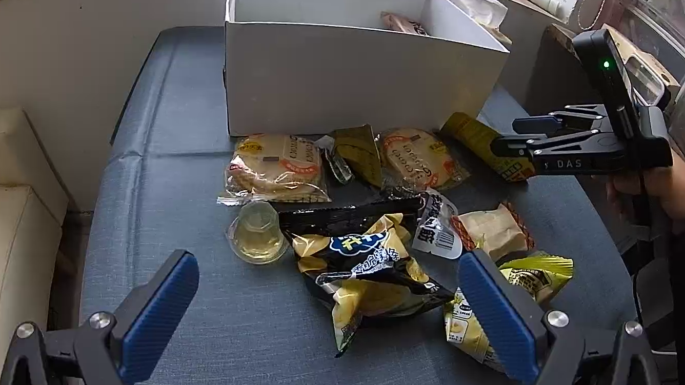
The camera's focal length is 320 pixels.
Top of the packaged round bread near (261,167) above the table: 0.028 m
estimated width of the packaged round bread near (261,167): 0.079 m
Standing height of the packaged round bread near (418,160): 0.021 m
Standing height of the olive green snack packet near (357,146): 0.032 m
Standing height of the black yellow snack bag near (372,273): 0.048 m
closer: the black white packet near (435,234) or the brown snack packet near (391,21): the black white packet
